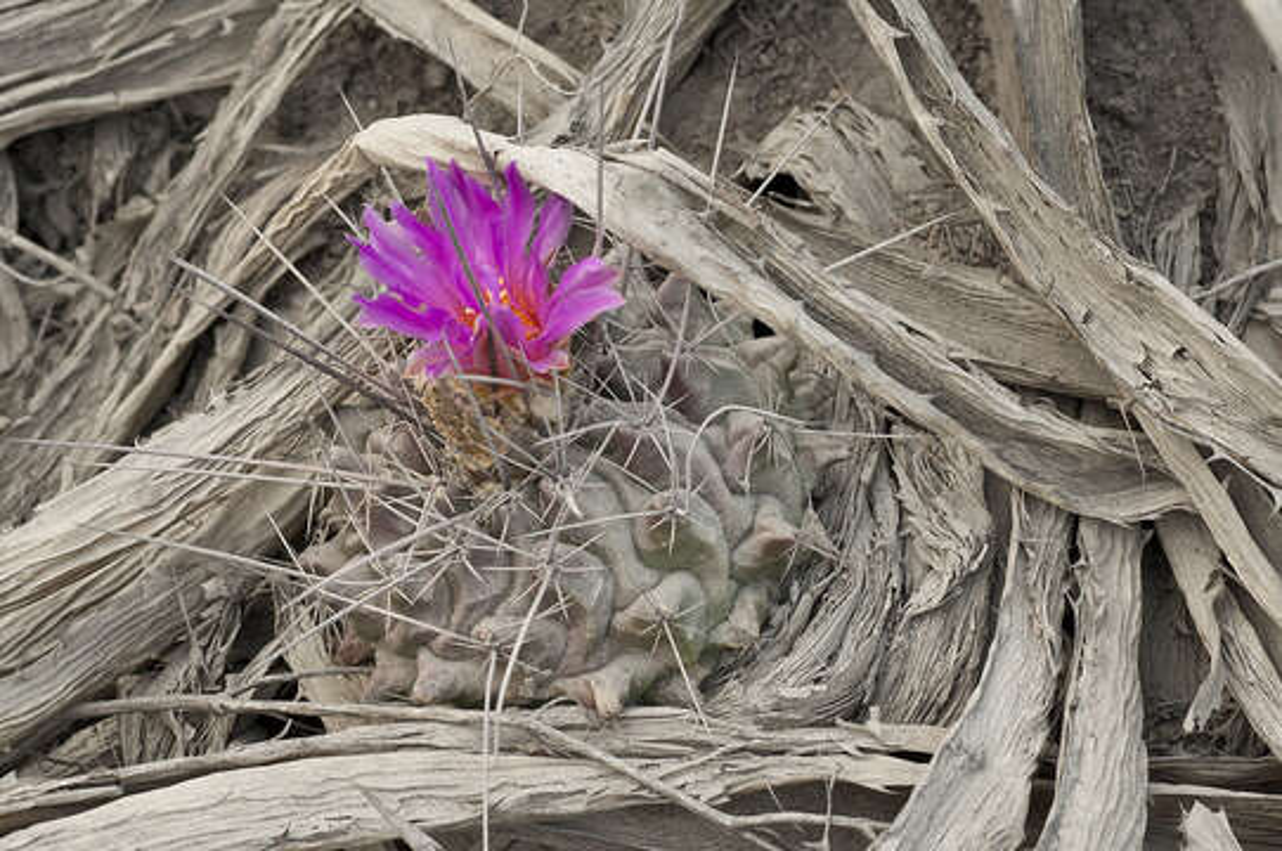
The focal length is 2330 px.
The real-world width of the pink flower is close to 5.0 cm.
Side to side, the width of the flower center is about 1.4 cm.
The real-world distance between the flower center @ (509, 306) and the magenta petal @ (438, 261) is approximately 1.5 cm.
